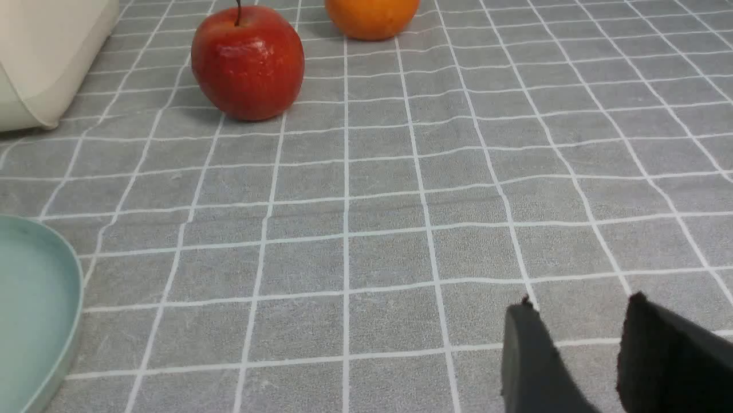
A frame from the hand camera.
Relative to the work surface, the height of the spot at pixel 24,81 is 53 mm.
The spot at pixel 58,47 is 55 mm above the work surface.
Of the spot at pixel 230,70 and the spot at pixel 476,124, the spot at pixel 230,70 is higher.
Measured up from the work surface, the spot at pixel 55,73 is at 45 mm.
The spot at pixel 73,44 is 46 mm above the work surface.
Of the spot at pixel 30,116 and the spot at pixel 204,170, the spot at pixel 30,116 is higher.
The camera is 217 mm above the work surface.
